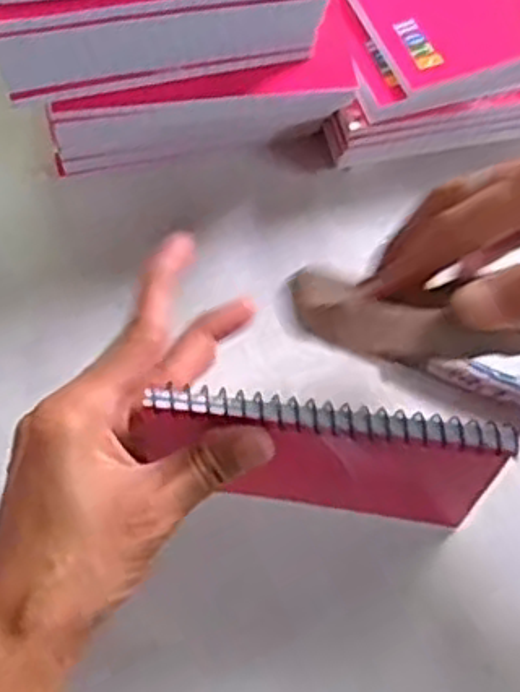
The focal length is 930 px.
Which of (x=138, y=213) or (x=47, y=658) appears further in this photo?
(x=138, y=213)

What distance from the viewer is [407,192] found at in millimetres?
464

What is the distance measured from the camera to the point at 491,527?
1.315ft

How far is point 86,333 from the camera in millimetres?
428

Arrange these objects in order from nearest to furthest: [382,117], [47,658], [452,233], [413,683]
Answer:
[47,658] → [452,233] → [413,683] → [382,117]

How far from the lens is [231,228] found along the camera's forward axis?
458 mm

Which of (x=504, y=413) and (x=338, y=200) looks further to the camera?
(x=338, y=200)

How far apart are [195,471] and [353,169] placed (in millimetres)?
204

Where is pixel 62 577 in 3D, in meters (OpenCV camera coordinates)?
(-0.064, 0.075, 0.308)

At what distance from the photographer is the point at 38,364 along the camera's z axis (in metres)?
0.42

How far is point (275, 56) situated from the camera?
0.40 meters

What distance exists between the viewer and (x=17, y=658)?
0.30m

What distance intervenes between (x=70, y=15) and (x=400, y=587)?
266mm

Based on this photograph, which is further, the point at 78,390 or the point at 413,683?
the point at 413,683

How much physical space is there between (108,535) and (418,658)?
0.501 feet

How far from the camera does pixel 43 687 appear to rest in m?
0.31

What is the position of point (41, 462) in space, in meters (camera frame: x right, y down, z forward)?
(-0.074, 0.039, 0.317)

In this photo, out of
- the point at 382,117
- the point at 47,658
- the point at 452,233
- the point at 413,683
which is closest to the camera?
the point at 47,658

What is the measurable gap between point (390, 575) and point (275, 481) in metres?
0.06

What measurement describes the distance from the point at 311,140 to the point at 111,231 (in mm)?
113

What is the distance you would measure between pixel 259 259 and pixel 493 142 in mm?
132

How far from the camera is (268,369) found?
432 mm

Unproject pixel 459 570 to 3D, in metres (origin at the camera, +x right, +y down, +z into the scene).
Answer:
(0.082, 0.093, 0.398)
